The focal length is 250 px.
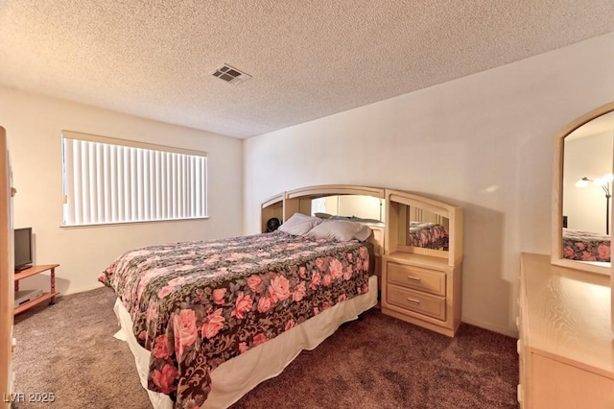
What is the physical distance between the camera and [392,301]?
2490 millimetres

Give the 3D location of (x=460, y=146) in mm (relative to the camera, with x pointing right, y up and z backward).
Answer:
(1495, 567, -2414)

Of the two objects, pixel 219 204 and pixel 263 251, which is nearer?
pixel 263 251

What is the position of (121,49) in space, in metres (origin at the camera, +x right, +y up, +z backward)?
(-1.47, 1.23, -1.96)

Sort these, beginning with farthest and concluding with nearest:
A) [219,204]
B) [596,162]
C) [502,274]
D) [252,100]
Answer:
[219,204], [252,100], [502,274], [596,162]

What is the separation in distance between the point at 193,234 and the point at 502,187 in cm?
437

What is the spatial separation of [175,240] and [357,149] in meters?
3.27

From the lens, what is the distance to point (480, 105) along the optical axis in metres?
2.31

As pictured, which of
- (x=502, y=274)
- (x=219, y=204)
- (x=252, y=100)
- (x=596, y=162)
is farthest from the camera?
(x=219, y=204)

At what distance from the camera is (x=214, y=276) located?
156 centimetres

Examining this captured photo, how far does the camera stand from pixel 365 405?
1.44 meters

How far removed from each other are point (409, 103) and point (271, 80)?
1524 millimetres

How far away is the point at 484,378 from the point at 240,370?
5.24 ft

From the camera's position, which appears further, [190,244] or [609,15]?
[190,244]

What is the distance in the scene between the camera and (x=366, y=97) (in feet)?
9.50

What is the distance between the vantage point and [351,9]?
156 centimetres

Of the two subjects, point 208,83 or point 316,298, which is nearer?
point 316,298

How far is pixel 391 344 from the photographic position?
204 centimetres

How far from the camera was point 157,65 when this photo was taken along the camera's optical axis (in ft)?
7.23

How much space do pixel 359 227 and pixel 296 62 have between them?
178 cm

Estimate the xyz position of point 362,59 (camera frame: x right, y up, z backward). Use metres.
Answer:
(0.47, 1.24, -2.11)

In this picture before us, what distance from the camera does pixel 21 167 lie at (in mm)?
2822

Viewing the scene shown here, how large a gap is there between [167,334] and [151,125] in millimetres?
3541
